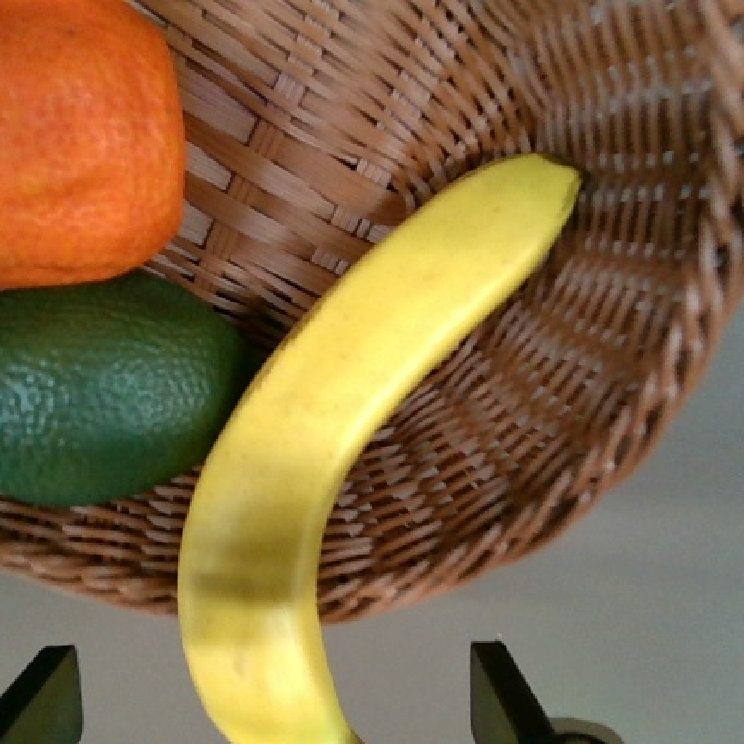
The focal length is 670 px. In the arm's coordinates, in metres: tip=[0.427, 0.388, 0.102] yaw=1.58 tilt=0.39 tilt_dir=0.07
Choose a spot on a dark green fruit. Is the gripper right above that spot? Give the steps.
Dark green fruit: pixel (84, 386)
Where the gripper would land: (276, 633)
Offset right in the picture ≈ -0.046 m
Offset up in the picture ≈ 0.057 m
Picture right, in the arm's axes = (cos(yaw), sin(yaw)) = (cos(1.58), sin(1.58)) = (-0.009, 1.000)
Picture up, in the arm's axes = (-sin(yaw), cos(yaw)) = (-1.000, -0.009)
Move = offset right × picture right + offset up × picture up = -0.046 × (-0.009, 1.000) + 0.057 × (-1.000, -0.009) = (-0.057, -0.047) m
Goal = tip + move = (0.427, 0.388) + (-0.057, -0.047) = (0.370, 0.341) m
Distance to move = √((-0.057)² + (-0.047)²) = 0.074 m
Lined up (within 0.02 m)? 0.074 ≥ 0.02, so no
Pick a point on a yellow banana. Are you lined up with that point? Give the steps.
Yellow banana: pixel (316, 446)
Where the gripper would land: (276, 633)
Offset right in the picture ≈ 0.011 m
Offset up in the picture ≈ 0.042 m
Picture right, in the arm's axes = (cos(yaw), sin(yaw)) = (cos(1.58), sin(1.58)) = (-0.009, 1.000)
Picture up, in the arm's axes = (-sin(yaw), cos(yaw)) = (-1.000, -0.009)
Move = offset right × picture right + offset up × picture up = 0.011 × (-0.009, 1.000) + 0.042 × (-1.000, -0.009) = (-0.042, 0.011) m
Goal = tip + move = (0.427, 0.388) + (-0.042, 0.011) = (0.385, 0.399) m
Distance to move = √((-0.042)² + 0.011²) = 0.043 m
Lined up (within 0.02 m)? 0.043 ≥ 0.02, so no
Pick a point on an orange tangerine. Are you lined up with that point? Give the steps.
Orange tangerine: pixel (16, 129)
Where the gripper would land: (276, 633)
Offset right in the picture ≈ -0.046 m
Offset up in the picture ≈ 0.118 m
Picture right, in the arm's axes = (cos(yaw), sin(yaw)) = (cos(1.58), sin(1.58)) = (-0.009, 1.000)
Picture up, in the arm's axes = (-sin(yaw), cos(yaw)) = (-1.000, -0.009)
Move = offset right × picture right + offset up × picture up = -0.046 × (-0.009, 1.000) + 0.118 × (-1.000, -0.009) = (-0.118, -0.047) m
Goal = tip + move = (0.427, 0.388) + (-0.118, -0.047) = (0.309, 0.341) m
Distance to move = √((-0.118)² + (-0.047)²) = 0.127 m
Lined up (within 0.02 m)? 0.127 ≥ 0.02, so no
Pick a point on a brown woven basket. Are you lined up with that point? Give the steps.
Brown woven basket: pixel (624, 258)
Where the gripper would land: (276, 633)
Offset right in the picture ≈ 0.095 m
Offset up in the picture ≈ 0.082 m
Picture right, in the arm's axes = (cos(yaw), sin(yaw)) = (cos(1.58), sin(1.58)) = (-0.009, 1.000)
Picture up, in the arm's axes = (-sin(yaw), cos(yaw)) = (-1.000, -0.009)
Move = offset right × picture right + offset up × picture up = 0.095 × (-0.009, 1.000) + 0.082 × (-1.000, -0.009) = (-0.083, 0.094) m
Goal = tip + move = (0.427, 0.388) + (-0.083, 0.094) = (0.344, 0.482) m
Distance to move = √((-0.083)² + 0.094²) = 0.125 m
Lined up (within 0.02 m)? 0.125 ≥ 0.02, so no
